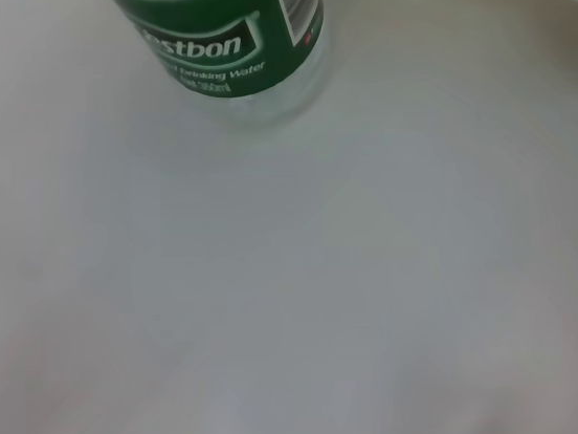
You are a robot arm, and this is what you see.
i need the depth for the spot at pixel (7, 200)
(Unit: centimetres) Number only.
24.5
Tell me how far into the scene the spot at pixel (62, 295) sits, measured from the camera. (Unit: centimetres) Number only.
23.0
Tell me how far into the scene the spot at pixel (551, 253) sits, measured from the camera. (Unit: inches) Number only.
8.0
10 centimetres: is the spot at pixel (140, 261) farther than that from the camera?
yes
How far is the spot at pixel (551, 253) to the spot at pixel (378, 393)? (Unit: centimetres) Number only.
7.2
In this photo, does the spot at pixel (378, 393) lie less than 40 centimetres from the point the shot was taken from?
yes
